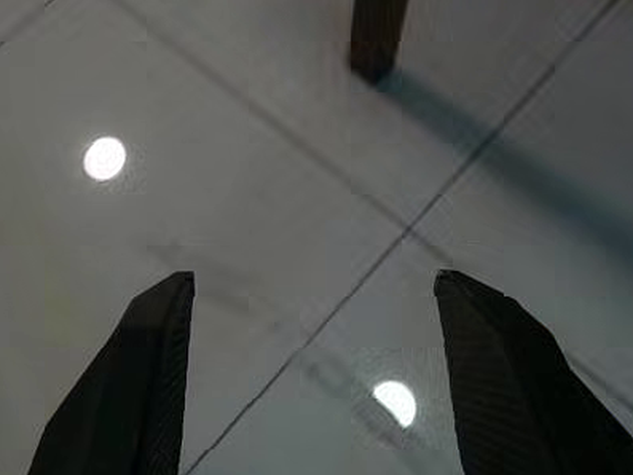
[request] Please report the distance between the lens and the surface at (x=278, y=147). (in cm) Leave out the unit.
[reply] 79.7
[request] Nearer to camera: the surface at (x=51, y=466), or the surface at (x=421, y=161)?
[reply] surface at (x=51, y=466)
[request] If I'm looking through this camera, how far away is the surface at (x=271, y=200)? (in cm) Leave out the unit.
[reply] 77.6
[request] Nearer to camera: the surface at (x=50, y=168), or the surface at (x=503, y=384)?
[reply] surface at (x=503, y=384)
